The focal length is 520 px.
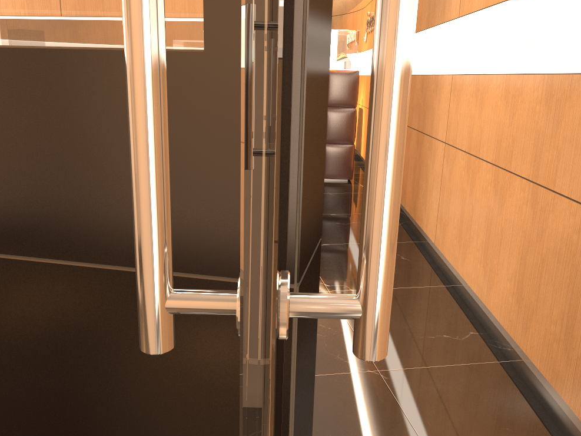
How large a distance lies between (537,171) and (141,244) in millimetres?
2552

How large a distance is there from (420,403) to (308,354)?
1088 mm

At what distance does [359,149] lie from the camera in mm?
9340

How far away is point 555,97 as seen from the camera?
2.38 m

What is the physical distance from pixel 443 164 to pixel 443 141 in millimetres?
185

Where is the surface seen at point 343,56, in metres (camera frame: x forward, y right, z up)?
(6.86, 0.70, 2.12)

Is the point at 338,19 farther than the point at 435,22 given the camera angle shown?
Yes

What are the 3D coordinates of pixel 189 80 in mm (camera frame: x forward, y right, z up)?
(1137, -221, 299)

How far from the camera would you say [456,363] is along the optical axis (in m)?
2.69

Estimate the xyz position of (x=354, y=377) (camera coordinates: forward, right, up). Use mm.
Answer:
(2538, 312, -774)

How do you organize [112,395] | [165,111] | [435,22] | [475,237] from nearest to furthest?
[165,111], [112,395], [475,237], [435,22]

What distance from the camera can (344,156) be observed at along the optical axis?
7.17 metres

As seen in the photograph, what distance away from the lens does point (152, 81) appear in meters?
0.31

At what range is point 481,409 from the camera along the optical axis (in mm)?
2317

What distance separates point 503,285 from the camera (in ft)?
9.47

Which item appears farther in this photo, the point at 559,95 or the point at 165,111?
the point at 559,95

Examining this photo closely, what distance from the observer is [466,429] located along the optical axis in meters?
2.18

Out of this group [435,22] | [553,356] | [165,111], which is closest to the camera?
[165,111]

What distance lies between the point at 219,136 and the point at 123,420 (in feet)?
2.69

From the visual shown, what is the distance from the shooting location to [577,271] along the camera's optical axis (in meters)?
2.15

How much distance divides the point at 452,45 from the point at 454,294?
190 centimetres

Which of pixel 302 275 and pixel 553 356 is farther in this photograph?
pixel 553 356

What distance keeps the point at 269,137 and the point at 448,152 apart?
3.95m
